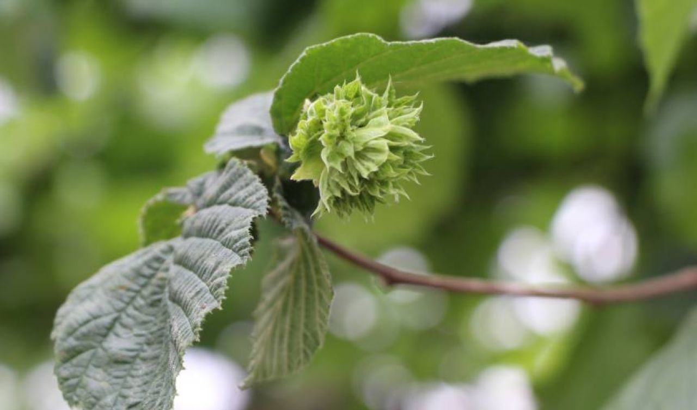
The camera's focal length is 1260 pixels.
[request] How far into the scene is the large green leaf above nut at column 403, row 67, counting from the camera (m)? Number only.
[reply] 0.379
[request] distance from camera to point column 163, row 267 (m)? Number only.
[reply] 0.398
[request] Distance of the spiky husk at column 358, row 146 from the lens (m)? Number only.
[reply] 0.345
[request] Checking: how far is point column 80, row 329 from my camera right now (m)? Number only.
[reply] 0.395
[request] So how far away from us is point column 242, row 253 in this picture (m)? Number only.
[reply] 0.351
